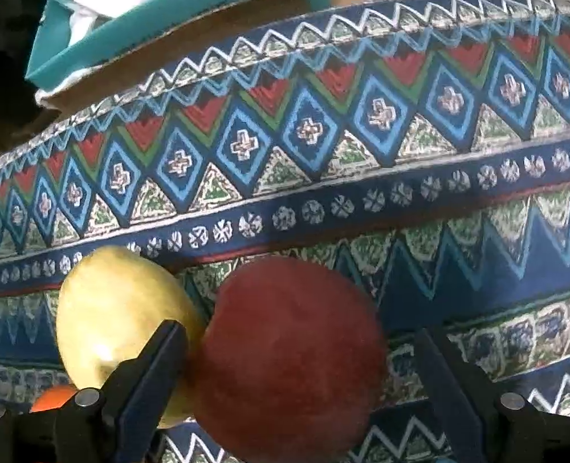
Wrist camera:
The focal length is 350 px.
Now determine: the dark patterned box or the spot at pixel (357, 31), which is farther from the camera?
Not in frame
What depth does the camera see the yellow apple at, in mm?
Around 114 mm
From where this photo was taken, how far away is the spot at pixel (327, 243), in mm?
Around 159 mm
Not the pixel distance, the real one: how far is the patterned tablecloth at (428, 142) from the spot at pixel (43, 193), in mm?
Around 234 mm
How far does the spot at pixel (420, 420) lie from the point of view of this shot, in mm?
Around 128 mm
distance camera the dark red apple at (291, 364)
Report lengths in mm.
Around 89 mm
